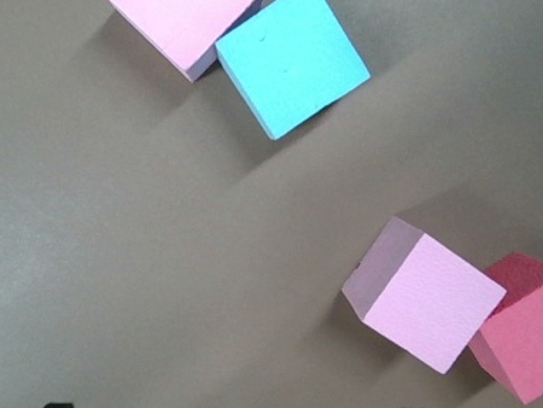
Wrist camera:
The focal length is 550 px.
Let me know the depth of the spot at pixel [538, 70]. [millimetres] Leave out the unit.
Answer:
354
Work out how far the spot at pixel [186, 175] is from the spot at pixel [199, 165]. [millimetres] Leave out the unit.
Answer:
10
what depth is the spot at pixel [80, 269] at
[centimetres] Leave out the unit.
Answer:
35.3
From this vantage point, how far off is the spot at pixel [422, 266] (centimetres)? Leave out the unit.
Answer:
29.9
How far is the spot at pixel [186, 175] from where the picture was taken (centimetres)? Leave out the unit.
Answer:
35.0
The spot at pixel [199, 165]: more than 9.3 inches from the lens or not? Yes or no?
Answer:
yes
